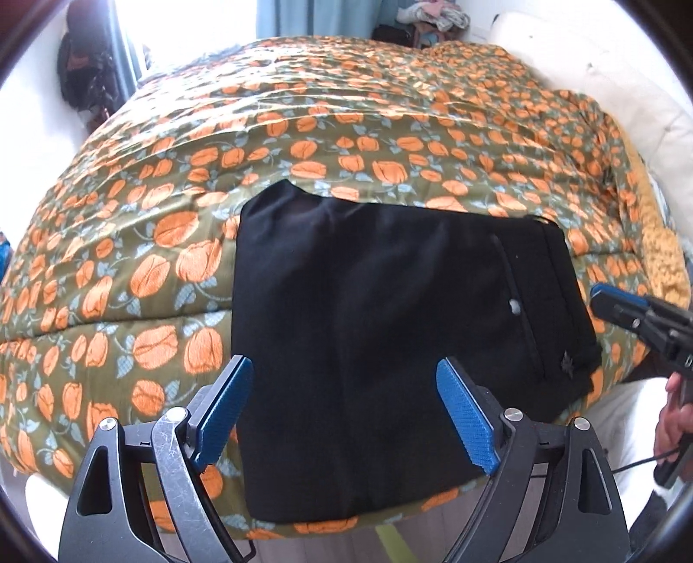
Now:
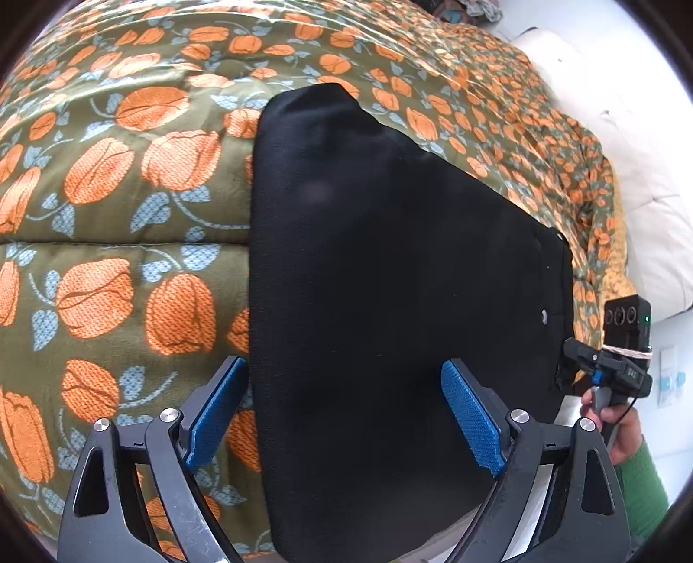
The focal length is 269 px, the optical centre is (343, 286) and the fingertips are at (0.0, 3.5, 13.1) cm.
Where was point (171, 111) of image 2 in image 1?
[189, 228]
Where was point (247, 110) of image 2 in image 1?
[236, 217]
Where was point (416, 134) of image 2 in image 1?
[382, 184]
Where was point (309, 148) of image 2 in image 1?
[261, 237]
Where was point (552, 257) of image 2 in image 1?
[522, 245]
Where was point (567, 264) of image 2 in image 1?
[559, 245]
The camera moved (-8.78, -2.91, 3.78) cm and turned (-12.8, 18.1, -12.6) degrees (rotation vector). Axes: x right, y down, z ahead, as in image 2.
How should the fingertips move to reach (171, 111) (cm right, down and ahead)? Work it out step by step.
In image 1: (189, 228)
Lens distortion: too large to triangulate
Depth by eye ~ 12.0 cm
Right of the camera ~ -11.2 cm
Down from the camera ~ -11.5 cm
From the fingertips = (right, down, depth) - fingertips = (-11.2, -11.5, 12.0) - (0.0, 3.5, 13.1) = (-11.2, -15.0, -1.1) cm
Between the fingers? no
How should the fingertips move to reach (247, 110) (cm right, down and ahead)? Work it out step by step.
In image 1: (236, 217)
Lens distortion: noticeable, but triangulation still works here
Without the rotation = (236, 217) rotated by (12.8, -18.1, 12.6) degrees = (132, 83)
Shift in x = 132 - 247 = -115 px
Pixels from centre = 132 - 343 = -211 px
Depth = (focal length * move right - pixels from centre * move ahead) / shift = (269 * (-8.78) - (-211) * 3.78) / (-115) = (-2361.82 - (-797.58)) / (-115) = -1564.24 / (-115) = 13.6 cm
Right of the camera ~ -6.1 cm
Down from the camera ~ -11.2 cm
From the fingertips = (right, down, depth) - fingertips = (-6.1, -11.2, 13.6) - (0.0, 3.5, 13.1) = (-6.1, -14.7, 0.5) cm
Between the fingers? no
